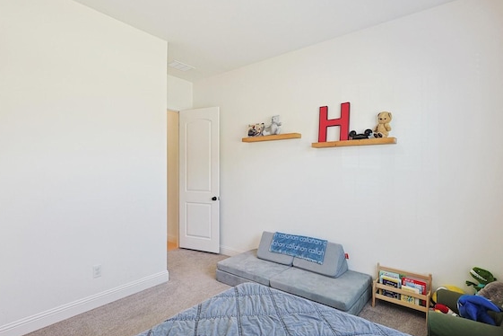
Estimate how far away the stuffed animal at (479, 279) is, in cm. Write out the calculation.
Opposite edges: (466, 285), (489, 271)
Actual size: about 21.8 cm
Size in the image = sqrt((489 - 466)^2 + (285 - 271)^2) = 27 px
Focal length: about 280 px
Depth = focal length * actual size / size in the image = 280 * 21.8 / 27 = 226.1 cm
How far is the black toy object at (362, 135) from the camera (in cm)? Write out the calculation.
Opposite edges: (348, 135), (373, 133)
Actual size: about 25.5 cm
Size in the image = sqrt((373 - 348)^2 + (135 - 133)^2) = 25 px
Depth = focal length * actual size / size in the image = 280 * 25.5 / 25 = 285.6 cm
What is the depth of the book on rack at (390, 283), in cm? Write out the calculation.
Opposite edges: (382, 273), (399, 298)
Actual size: about 29.1 cm
Size in the image = sqrt((399 - 382)^2 + (298 - 273)^2) = 30 px
Depth = focal length * actual size / size in the image = 280 * 29.1 / 30 = 271.6 cm
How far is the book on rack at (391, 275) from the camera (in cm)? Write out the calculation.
Opposite edges: (378, 274), (401, 276)
Actual size: about 22.3 cm
Size in the image = sqrt((401 - 378)^2 + (276 - 274)^2) = 23 px
Depth = focal length * actual size / size in the image = 280 * 22.3 / 23 = 271.5 cm
